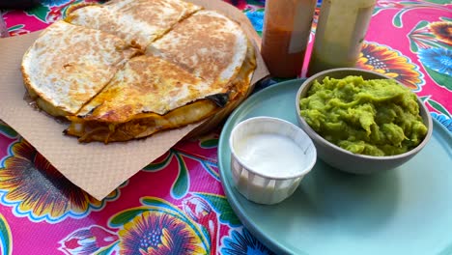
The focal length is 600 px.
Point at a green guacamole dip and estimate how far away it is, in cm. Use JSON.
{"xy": [364, 115], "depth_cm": 47.4}
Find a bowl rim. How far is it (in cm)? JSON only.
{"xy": [358, 155], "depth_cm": 46.9}
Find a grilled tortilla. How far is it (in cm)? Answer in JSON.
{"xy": [146, 102], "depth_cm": 55.2}
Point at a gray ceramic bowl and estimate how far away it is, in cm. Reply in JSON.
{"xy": [344, 155], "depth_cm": 47.3}
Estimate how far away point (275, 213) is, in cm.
48.1
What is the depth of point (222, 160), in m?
0.518
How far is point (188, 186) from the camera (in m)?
0.523
